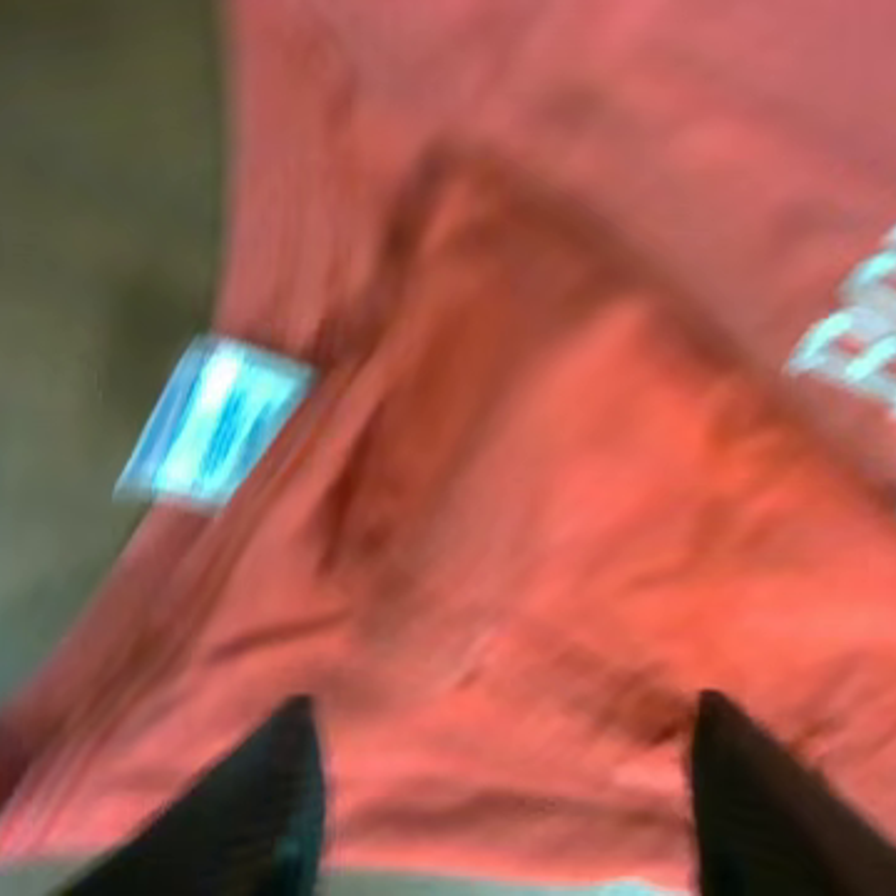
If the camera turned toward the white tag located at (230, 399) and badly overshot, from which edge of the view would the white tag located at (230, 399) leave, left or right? right
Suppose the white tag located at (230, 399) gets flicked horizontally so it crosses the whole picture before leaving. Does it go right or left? right
